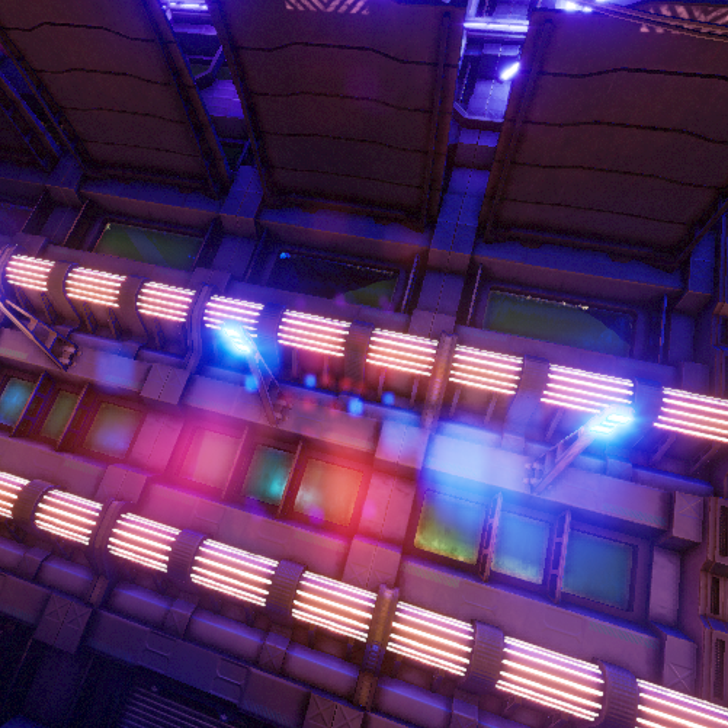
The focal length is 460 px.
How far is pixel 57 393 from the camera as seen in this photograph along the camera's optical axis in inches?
404

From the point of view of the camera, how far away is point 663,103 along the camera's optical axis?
24.8ft

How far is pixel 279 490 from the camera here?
9.21 m

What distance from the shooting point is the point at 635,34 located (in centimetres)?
677

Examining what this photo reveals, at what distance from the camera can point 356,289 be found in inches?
432

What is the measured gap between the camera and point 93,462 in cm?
905

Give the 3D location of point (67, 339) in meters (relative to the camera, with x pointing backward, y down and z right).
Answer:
(-9.61, -0.52, -6.40)

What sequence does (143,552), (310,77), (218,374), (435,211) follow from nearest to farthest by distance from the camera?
(143,552), (310,77), (218,374), (435,211)

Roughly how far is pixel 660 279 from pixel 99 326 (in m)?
12.2

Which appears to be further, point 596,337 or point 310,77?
point 596,337

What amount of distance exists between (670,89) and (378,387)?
636 centimetres

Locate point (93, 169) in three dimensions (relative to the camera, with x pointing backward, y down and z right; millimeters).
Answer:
(-11793, -4984, -6978)

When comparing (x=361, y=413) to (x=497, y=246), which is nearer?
(x=361, y=413)

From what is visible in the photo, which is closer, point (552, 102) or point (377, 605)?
point (377, 605)

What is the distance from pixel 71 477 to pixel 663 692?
418 inches

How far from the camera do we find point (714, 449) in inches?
325

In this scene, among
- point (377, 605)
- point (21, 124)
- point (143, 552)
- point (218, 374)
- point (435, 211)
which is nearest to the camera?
point (377, 605)

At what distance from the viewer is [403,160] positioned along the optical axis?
9615mm

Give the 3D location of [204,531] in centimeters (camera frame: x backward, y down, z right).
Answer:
(-827, 312, -298)

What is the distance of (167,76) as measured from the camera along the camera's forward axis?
360 inches

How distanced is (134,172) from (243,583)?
1013 centimetres

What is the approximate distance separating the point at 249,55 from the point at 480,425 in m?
7.93

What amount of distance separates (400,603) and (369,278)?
6.97 m
